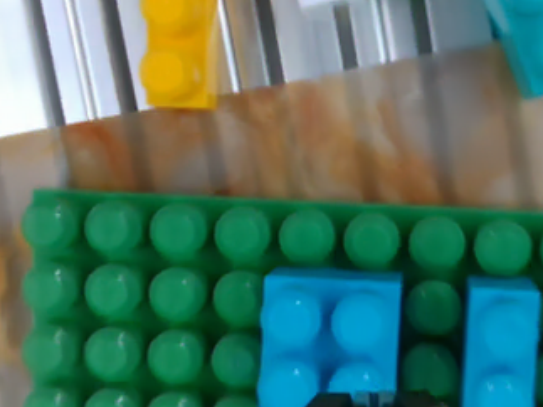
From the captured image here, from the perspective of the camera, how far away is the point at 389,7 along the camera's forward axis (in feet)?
1.29

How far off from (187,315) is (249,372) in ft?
0.14

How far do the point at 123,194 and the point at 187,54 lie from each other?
80mm

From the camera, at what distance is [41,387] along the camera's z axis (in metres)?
0.41

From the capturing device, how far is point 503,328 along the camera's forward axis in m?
0.32

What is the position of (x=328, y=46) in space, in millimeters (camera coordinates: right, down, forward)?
(30, -83, 402)

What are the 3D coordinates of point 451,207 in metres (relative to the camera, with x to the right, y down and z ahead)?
(0.091, 0.002, 0.376)

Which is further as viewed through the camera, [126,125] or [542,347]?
[126,125]

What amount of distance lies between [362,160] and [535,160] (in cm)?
9.1

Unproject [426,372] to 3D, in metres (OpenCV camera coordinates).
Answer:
(0.075, 0.083, 0.364)

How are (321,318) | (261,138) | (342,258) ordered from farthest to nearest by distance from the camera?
(261,138) → (342,258) → (321,318)

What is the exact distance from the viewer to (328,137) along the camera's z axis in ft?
1.33

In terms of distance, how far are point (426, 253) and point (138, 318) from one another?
152mm

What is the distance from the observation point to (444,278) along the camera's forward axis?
0.37 metres

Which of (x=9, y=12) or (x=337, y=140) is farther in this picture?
(x=9, y=12)

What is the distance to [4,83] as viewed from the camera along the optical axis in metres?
0.43

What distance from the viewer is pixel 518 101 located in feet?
1.26

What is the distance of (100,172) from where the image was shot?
1.407 ft

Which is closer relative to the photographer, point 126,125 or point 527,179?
point 527,179

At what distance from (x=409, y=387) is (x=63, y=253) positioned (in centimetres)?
18.9

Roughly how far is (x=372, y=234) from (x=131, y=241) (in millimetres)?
119

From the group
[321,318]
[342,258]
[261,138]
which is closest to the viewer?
[321,318]

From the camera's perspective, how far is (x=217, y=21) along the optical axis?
409 millimetres
